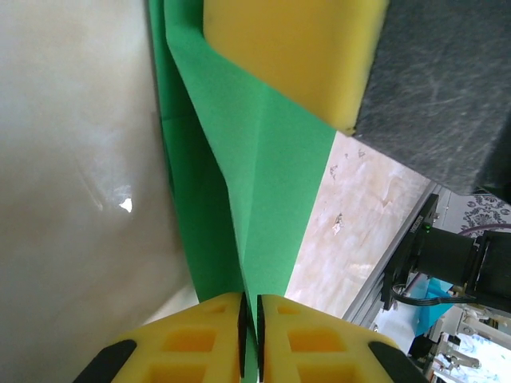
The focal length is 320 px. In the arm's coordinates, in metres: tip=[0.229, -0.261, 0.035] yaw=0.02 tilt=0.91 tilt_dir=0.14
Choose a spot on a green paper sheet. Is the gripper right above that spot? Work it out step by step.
Green paper sheet: pixel (247, 153)
Going straight down, the gripper lands at: (219, 290)
Error right in the picture ≈ 0.017 m
Error up in the picture ≈ 0.042 m
Picture right, in the arm's axes = (cos(yaw), sin(yaw)) = (cos(0.02), sin(0.02)) = (1.000, 0.020)
Picture up, in the arm's axes = (-sin(yaw), cos(yaw)) = (-0.020, 1.000)
Move = error right · picture right + error up · picture up = 0.017 · (1.000, 0.020) + 0.042 · (-0.020, 1.000) = (0.016, 0.042) m
Target = tip + move = (0.229, -0.261) + (0.016, 0.042) = (0.245, -0.219) m
Distance to move = √(0.016² + 0.042²) = 0.045 m
Lined up (within 0.02 m)? 0.045 ≥ 0.02, so no
